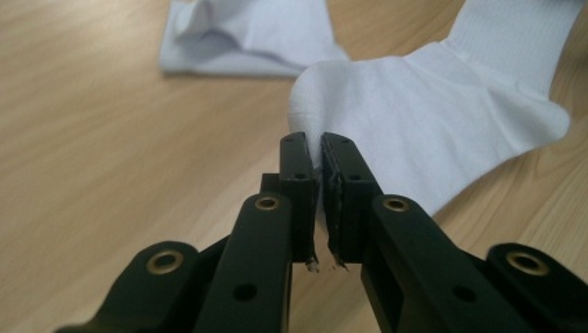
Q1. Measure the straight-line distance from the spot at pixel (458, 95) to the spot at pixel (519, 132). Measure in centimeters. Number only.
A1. 4.2

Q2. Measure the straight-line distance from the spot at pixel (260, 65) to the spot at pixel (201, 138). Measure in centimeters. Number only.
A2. 6.6

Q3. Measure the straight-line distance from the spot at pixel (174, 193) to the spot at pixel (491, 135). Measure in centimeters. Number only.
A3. 19.1

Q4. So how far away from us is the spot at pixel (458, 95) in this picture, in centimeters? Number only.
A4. 19.0

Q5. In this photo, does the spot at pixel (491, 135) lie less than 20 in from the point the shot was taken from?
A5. Yes.

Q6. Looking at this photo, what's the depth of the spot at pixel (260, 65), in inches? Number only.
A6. 8.2

